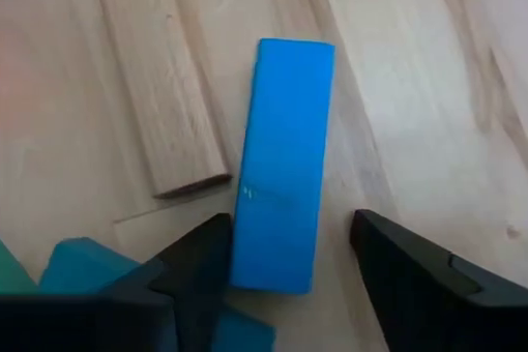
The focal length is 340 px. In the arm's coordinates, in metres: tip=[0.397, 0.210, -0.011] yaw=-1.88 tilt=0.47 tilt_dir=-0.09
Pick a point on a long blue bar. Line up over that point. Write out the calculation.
Long blue bar: pixel (283, 186)
Where the gripper would land: (297, 224)
Error right in the image ≈ -0.004 m
Error up in the image ≈ 0.011 m
Image right, in the arm's axes = (cos(yaw), sin(yaw)) = (cos(-1.88), sin(-1.88)) = (-0.304, -0.953)
Image up, in the arm's axes = (-sin(yaw), cos(yaw)) = (0.953, -0.304)
Move = error right · image right + error up · image up = -0.004 · (-0.304, -0.953) + 0.011 · (0.953, -0.304) = (0.012, 0.000) m
Target = tip + move = (0.397, 0.210) + (0.012, 0.000) = (0.409, 0.210) m
Distance to move = √(0.012² + 0.000²) = 0.012 m
Lined up already (within 0.02 m)? 0.012 < 0.02, so yes
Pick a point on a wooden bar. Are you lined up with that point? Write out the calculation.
Wooden bar: pixel (164, 103)
Where the gripper would land: (297, 224)
Error right in the image ≈ -0.042 m
Error up in the image ≈ 0.039 m
Image right, in the arm's axes = (cos(yaw), sin(yaw)) = (cos(-1.88), sin(-1.88)) = (-0.304, -0.953)
Image up, in the arm's axes = (-sin(yaw), cos(yaw)) = (0.953, -0.304)
Move = error right · image right + error up · image up = -0.042 · (-0.304, -0.953) + 0.039 · (0.953, -0.304) = (0.050, 0.028) m
Target = tip + move = (0.397, 0.210) + (0.050, 0.028) = (0.447, 0.238) m
Distance to move = √(0.050² + 0.028²) = 0.057 m
Lined up (within 0.02 m)? 0.057 ≥ 0.02, so no
